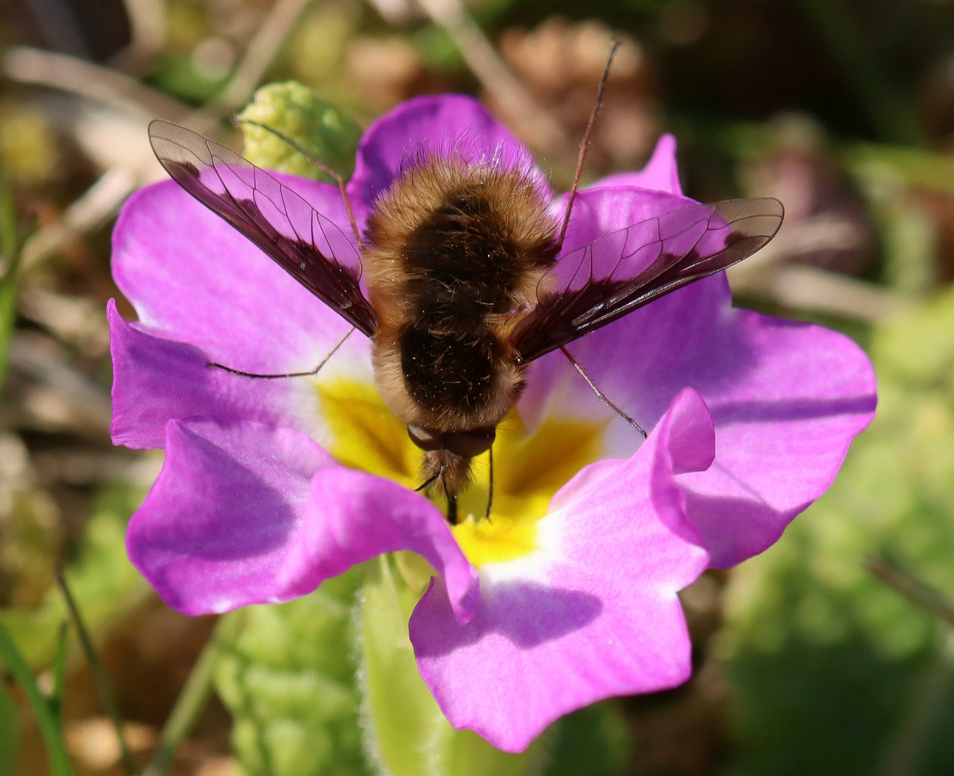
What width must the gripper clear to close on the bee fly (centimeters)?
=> The bee fly: about 2.2 cm.
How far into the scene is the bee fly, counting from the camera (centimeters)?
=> Estimated at 6.4 cm.
